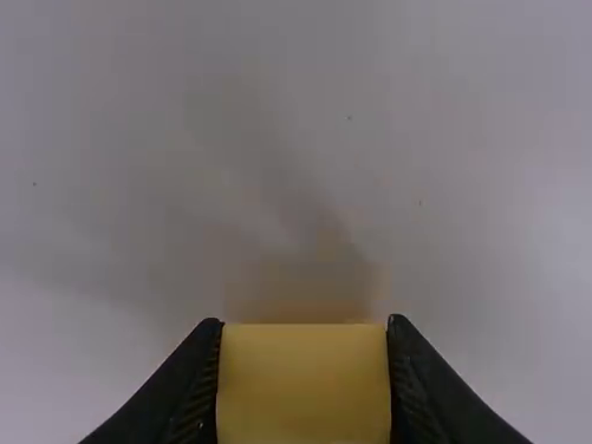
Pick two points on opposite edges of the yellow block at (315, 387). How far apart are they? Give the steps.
True span: about 3.0 cm
Opposite edges: (219, 387), (389, 387)
Span in pixels = 389 - 219 = 170 px
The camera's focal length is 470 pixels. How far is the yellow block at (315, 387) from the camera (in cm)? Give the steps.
Distance from the camera = focal length * true span / span in pixels = 470 * 3.0 / 170 = 8.3 cm
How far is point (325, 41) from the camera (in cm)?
7.9
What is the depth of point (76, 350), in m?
0.107
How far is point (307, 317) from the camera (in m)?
0.103
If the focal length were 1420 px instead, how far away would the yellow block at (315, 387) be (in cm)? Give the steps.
Distance from the camera = focal length * true span / span in pixels = 1420 * 3.0 / 170 = 25.1 cm
